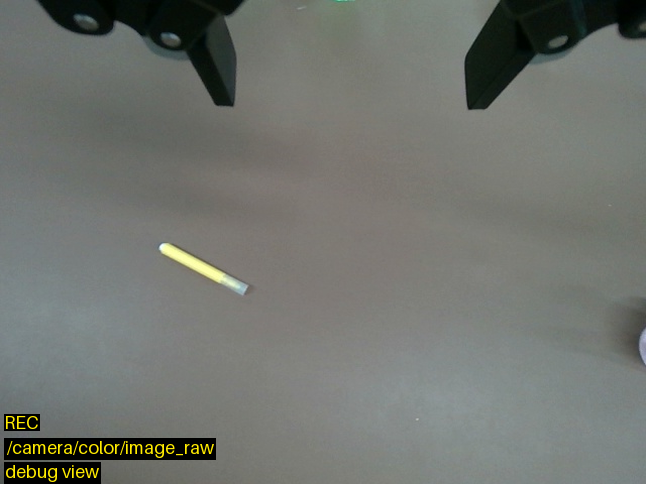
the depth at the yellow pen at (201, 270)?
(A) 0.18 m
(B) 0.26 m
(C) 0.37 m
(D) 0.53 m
(D) 0.53 m

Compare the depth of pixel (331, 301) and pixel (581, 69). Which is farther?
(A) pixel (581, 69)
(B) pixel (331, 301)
(A) pixel (581, 69)

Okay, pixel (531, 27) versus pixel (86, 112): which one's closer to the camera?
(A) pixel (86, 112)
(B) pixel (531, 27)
(B) pixel (531, 27)

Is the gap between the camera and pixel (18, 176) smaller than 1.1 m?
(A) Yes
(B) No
(A) Yes

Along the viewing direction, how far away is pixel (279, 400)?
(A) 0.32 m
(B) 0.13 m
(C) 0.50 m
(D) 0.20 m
(C) 0.50 m

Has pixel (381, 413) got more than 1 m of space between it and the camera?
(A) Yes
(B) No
(B) No

